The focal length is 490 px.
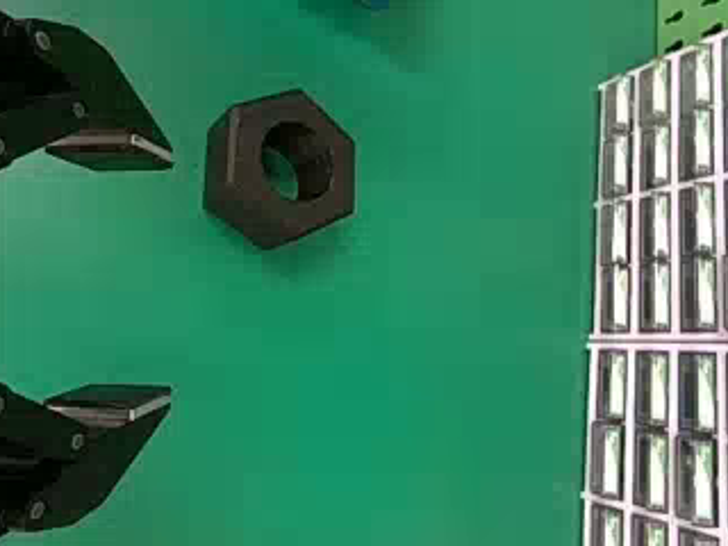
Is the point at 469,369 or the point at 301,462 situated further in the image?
the point at 469,369

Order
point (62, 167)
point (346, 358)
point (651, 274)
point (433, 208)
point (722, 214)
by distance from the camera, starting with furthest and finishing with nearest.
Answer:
1. point (651, 274)
2. point (722, 214)
3. point (433, 208)
4. point (346, 358)
5. point (62, 167)

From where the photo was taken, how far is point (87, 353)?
0.896ft

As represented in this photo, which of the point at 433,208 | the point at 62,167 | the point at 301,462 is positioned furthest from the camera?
the point at 433,208

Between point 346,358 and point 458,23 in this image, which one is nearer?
point 346,358

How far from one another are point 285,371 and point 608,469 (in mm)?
374

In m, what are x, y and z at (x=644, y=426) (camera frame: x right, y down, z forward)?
(0.283, 0.155, 0.479)

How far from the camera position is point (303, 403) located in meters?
0.346

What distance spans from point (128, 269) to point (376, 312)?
180 millimetres

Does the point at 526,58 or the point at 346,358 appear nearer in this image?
the point at 346,358

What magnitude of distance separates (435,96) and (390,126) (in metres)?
0.068

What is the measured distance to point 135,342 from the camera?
28.7cm

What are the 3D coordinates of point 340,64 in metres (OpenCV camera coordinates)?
(-0.019, -0.166, 0.392)

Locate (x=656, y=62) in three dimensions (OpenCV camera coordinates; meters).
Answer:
(0.338, -0.243, 0.552)

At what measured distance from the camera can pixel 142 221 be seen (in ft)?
0.972

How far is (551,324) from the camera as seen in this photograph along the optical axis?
520 mm

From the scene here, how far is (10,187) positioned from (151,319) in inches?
3.89

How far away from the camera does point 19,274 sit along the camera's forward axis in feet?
0.850

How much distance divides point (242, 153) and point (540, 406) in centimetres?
38.7

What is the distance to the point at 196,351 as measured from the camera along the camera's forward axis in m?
0.307

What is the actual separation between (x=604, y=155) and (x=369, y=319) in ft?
1.301

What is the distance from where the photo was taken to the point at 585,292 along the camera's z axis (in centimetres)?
56.0

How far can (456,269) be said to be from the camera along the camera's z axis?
44.5 centimetres
